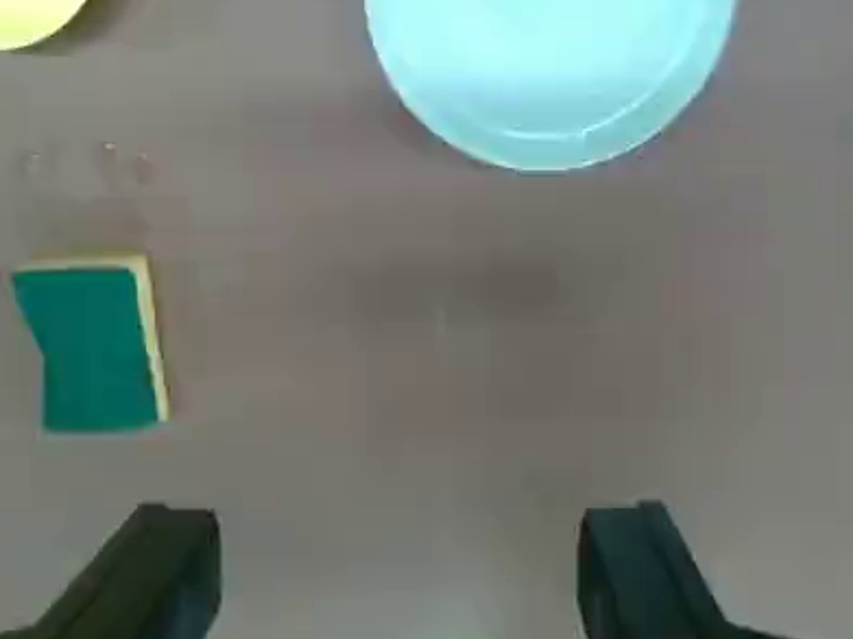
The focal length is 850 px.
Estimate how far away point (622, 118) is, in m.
0.449
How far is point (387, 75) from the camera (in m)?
0.430
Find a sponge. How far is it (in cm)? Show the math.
Pixel: (90, 306)
Edges: (78, 258), (103, 431)
Size in pixels = sqrt((103 - 78)**2 + (431 - 258)**2) = 175 px
Real size ~ 10.2 cm
Depth = focal length * real size / size in pixels = 850 * 10.2 / 175 = 49.5 cm
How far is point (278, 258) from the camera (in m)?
0.486
